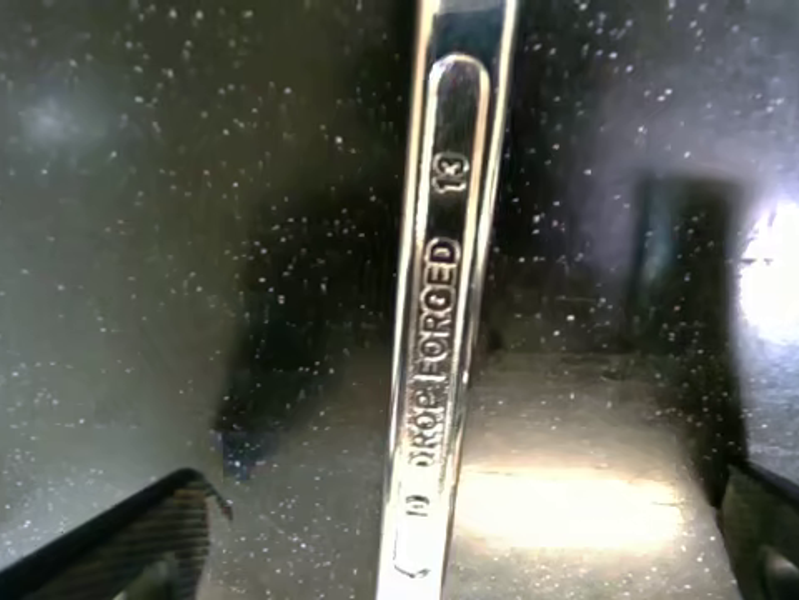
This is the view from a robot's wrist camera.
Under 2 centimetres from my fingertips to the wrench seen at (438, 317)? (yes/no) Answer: No.
